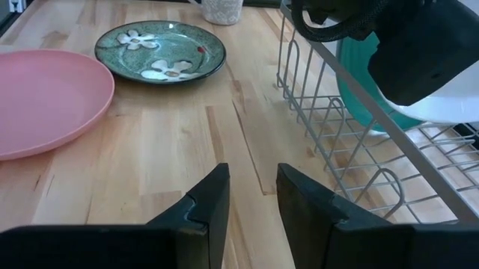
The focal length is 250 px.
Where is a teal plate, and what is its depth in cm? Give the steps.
Pixel: (155, 51)
Opposite edges: (95, 52), (225, 52)
Size in the image = 225 − 95 = 130 px
Physical size ≈ 20.9 cm
Depth = focal length × physical size ÷ size in the image = 250 × 20.9 ÷ 130 = 40.2 cm
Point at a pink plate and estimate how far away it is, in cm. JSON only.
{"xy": [57, 83], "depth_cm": 34.0}
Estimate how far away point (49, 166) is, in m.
0.256
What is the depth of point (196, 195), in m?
0.074
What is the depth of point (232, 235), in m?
0.235
